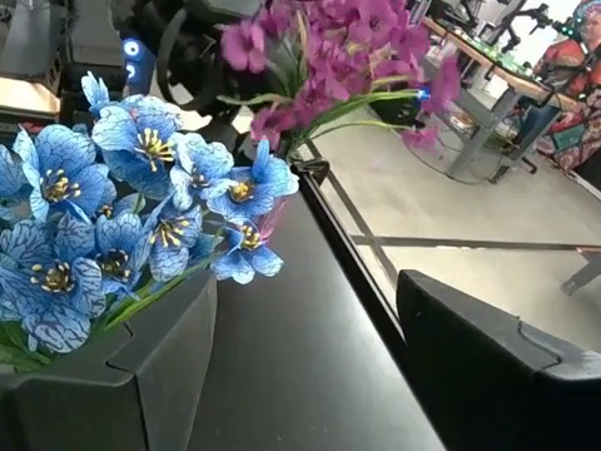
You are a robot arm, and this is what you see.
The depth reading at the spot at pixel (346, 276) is 60.3 cm.
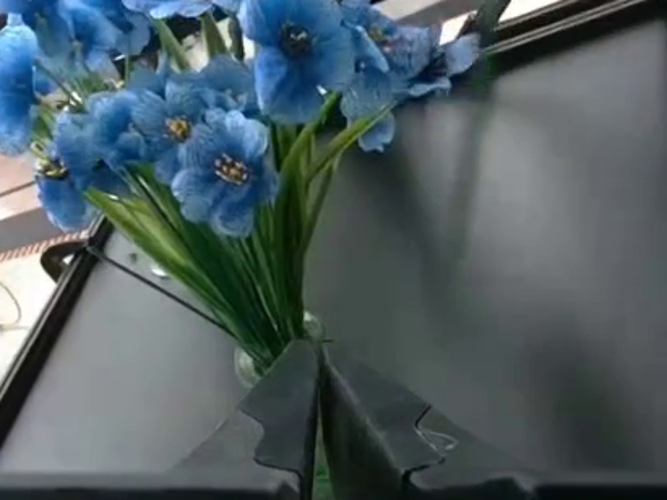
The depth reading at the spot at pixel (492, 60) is 63.7 cm.
